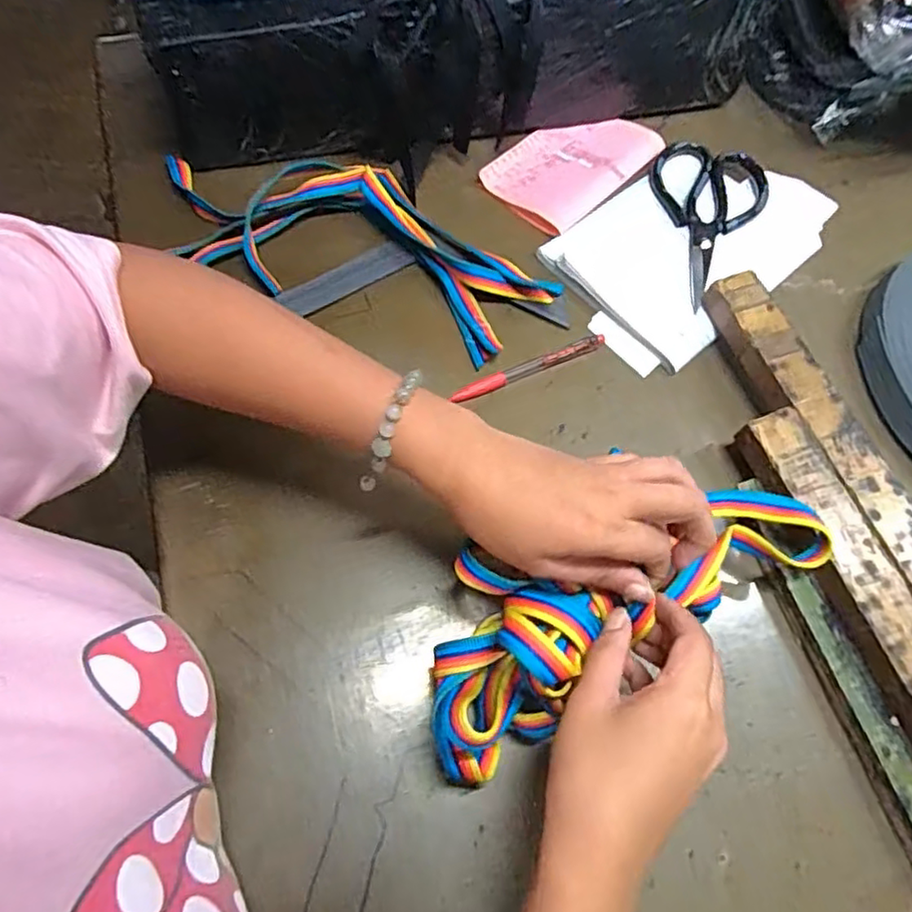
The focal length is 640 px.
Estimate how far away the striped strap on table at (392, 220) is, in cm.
51.5
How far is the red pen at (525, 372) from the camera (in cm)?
48.2
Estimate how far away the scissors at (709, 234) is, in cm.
54.7
